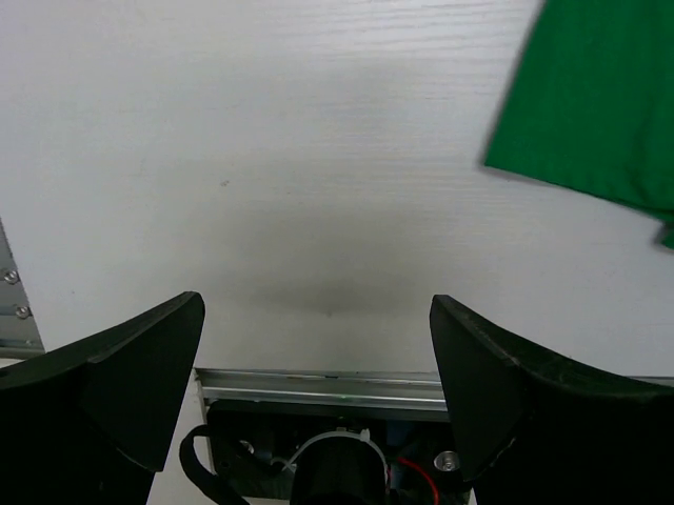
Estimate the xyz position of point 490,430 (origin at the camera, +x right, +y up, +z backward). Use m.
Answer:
(0.037, -0.040, -0.093)

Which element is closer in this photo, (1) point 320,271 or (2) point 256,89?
(2) point 256,89

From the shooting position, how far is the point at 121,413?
0.095 m

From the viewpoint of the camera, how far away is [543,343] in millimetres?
267

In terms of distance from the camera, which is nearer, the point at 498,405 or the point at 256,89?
the point at 498,405

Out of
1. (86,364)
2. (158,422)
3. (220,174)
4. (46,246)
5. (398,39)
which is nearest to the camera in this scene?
(86,364)

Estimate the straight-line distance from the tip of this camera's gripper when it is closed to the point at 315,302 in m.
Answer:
0.120

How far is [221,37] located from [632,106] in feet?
0.703

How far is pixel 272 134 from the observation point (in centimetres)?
23.2

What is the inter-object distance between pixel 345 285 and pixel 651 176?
0.177m

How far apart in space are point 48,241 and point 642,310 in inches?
15.01

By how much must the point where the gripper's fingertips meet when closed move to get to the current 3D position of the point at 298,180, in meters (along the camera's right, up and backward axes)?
(-0.012, 0.061, -0.091)

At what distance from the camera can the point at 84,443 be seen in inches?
3.19

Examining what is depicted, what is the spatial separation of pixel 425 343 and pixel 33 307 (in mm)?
276

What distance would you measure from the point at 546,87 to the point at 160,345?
0.214 m

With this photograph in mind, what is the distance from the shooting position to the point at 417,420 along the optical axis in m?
0.292

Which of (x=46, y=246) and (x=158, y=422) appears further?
(x=46, y=246)

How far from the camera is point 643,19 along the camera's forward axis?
0.638 ft

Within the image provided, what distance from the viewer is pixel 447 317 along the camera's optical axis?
5.06 inches

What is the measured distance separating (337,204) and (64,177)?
0.555ft

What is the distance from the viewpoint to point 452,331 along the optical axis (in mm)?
122

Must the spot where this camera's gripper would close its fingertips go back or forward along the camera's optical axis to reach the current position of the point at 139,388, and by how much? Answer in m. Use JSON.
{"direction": "back", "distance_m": 0.046}

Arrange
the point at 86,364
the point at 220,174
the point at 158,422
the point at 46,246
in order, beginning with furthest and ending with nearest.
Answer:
the point at 46,246, the point at 220,174, the point at 158,422, the point at 86,364

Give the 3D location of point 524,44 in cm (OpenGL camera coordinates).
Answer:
(9.8, 10.6, -20.5)

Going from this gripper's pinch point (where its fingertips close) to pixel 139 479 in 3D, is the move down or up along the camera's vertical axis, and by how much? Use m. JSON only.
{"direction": "down", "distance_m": 0.040}

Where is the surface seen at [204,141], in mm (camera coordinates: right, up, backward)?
(-71, 66, -237)

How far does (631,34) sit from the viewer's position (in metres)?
0.197
